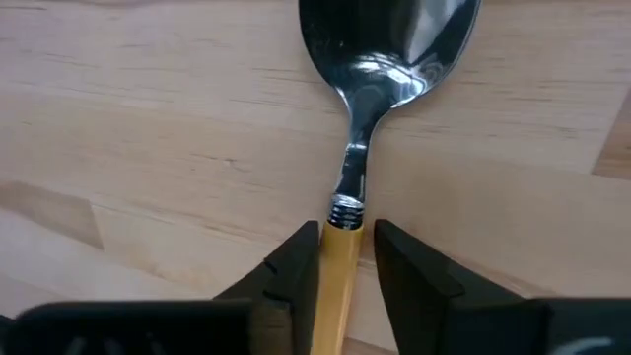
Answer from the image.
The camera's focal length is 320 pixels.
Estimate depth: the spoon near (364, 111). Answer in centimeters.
approx. 9.2 cm
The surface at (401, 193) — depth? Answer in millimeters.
approx. 106 mm
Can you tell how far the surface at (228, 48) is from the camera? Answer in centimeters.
approx. 10.2 cm
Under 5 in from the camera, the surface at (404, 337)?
yes
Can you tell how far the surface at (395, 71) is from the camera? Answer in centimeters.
approx. 8.5 cm
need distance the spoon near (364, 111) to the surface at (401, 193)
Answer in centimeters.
approx. 3.1 cm
